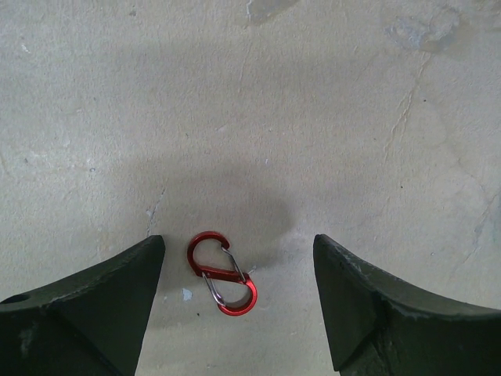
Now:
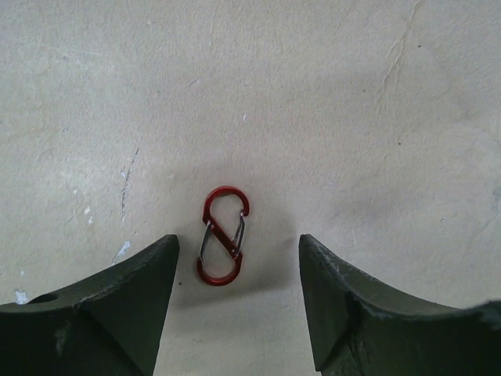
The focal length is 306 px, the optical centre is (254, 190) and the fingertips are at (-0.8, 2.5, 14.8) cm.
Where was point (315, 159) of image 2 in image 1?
[327, 200]
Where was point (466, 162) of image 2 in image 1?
[456, 203]
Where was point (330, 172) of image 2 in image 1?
[340, 212]
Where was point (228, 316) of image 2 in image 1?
[241, 342]
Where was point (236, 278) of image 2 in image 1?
[250, 308]
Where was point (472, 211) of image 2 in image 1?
[457, 245]
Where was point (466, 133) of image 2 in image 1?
[457, 178]
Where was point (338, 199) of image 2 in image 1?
[345, 236]
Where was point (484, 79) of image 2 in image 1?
[476, 131]
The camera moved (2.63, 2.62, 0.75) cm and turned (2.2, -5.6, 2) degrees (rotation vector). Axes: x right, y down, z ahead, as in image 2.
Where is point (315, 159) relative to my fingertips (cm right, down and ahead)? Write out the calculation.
In image 1: (327, 200)
Lens distortion: small
Without the rotation = (327, 200) rotated by (-2.2, 5.6, -2) degrees = (360, 209)
Shift in y = 209 - 159 = 50 px
Pixels from centre = 209 - 190 = 19 px
Depth = (focal length × move down - pixels from centre × move ahead) / shift = (306 × 2.62 - 19 × 0.75) / 50 = (801.72 - 14.25) / 50 = 787.47 / 50 = 15.7 cm
Right of the camera = (x - centre x) × depth / focal length = (315 - 254) × 15.7 / 306 = 3.1 cm
Down from the camera = (y - centre y) × depth / focal length = (159 - 190) × 15.7 / 306 = -1.6 cm
From the fingertips = (right, down, depth) - fingertips = (3.1, -1.6, 15.7) - (-0.8, 2.5, 14.8) = (3.9, -4.1, 0.9) cm
Would the fingertips close on that exact spot? no
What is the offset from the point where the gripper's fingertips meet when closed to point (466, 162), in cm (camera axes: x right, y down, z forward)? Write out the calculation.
In image 1: (456, 203)
Lens distortion: small
Without the rotation = (456, 203) rotated by (-2.2, 5.6, -2) degrees = (503, 208)
Shift in y = 208 - 162 = 46 px
Pixels from centre = 208 - 190 = 18 px
Depth = (focal length × move down - pixels from centre × move ahead) / shift = (306 × 2.62 - 18 × 0.75) / 46 = (801.72 - 13.5) / 46 = 788.22 / 46 = 17.1 cm
Right of the camera ≈ 12.1 cm
Down from the camera ≈ -1.6 cm
From the fingertips = (right, down, depth) - fingertips = (12.1, -1.6, 17.1) - (-0.8, 2.5, 14.8) = (12.9, -4.1, 2.3) cm
Would the fingertips close on that exact spot? no
